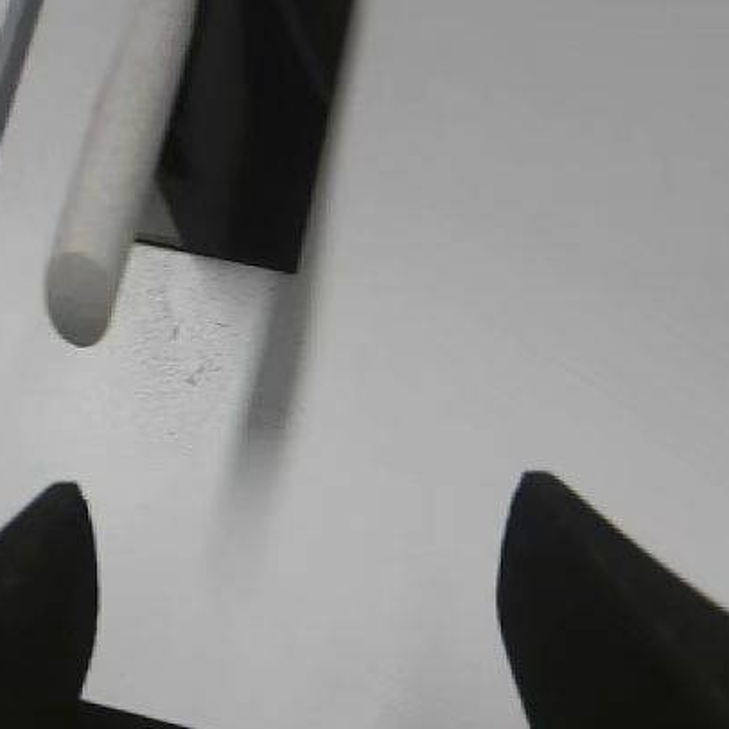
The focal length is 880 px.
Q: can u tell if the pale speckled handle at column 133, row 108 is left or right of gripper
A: left
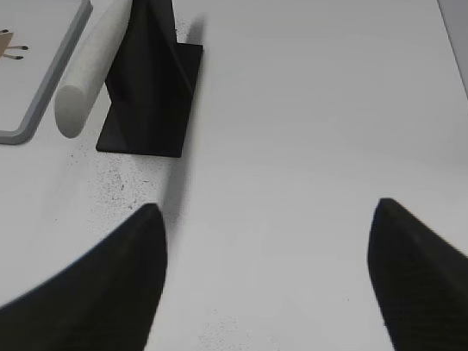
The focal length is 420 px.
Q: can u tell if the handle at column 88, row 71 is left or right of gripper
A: left
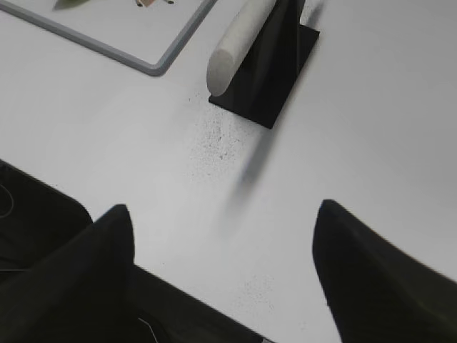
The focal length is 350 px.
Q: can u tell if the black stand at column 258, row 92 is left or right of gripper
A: right
